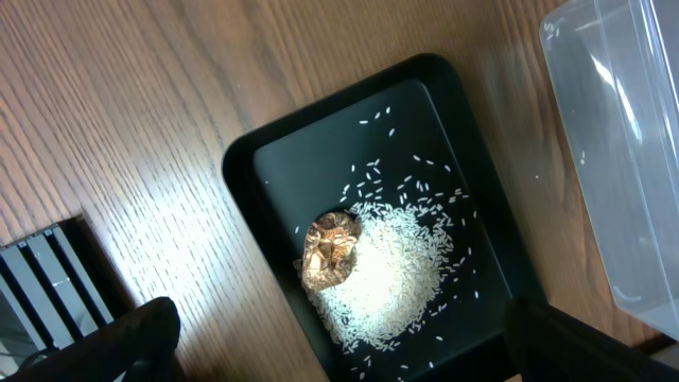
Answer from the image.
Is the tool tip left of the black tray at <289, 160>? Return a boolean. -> false
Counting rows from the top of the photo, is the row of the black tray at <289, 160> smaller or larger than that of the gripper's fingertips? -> smaller
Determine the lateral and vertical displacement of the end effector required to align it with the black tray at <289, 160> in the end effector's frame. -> 4.3 centimeters to the left, 3.0 centimeters down
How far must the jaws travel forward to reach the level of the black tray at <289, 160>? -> 19.6 centimeters
